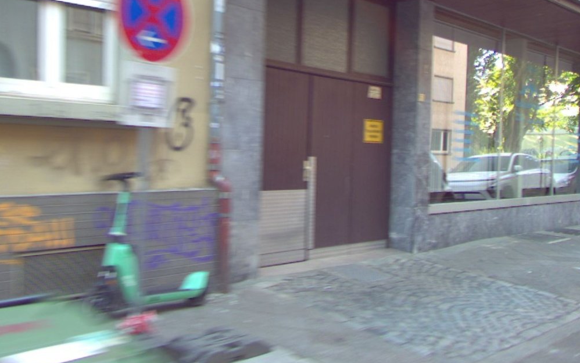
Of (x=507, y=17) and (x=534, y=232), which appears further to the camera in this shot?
(x=534, y=232)

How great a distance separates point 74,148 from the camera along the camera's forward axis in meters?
4.54

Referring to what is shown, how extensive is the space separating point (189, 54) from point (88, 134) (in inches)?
51.5

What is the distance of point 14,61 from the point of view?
15.3 feet

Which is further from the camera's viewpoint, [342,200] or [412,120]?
[412,120]

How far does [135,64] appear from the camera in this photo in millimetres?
5105

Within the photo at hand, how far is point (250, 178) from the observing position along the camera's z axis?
5.96 metres

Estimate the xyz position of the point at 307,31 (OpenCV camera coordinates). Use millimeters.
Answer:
(205, -1756, 7091)

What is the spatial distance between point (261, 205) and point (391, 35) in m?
3.30

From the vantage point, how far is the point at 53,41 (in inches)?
182

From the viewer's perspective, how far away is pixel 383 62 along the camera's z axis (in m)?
8.42

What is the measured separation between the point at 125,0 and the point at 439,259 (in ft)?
19.6

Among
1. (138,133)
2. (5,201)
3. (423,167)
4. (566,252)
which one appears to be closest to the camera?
(5,201)

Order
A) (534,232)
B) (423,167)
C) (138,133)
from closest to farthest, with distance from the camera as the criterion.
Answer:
1. (138,133)
2. (423,167)
3. (534,232)

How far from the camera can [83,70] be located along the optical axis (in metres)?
5.15

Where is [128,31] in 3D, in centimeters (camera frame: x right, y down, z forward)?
(-95, -86, 329)

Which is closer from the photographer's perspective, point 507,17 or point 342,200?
point 342,200

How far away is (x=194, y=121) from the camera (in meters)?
5.45

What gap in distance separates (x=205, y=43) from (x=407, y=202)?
13.2 feet

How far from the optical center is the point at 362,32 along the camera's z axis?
25.9ft

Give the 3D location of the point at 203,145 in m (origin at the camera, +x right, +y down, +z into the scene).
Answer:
(-0.84, -0.34, 5.54)

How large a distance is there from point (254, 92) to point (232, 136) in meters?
0.52

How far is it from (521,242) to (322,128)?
4121mm
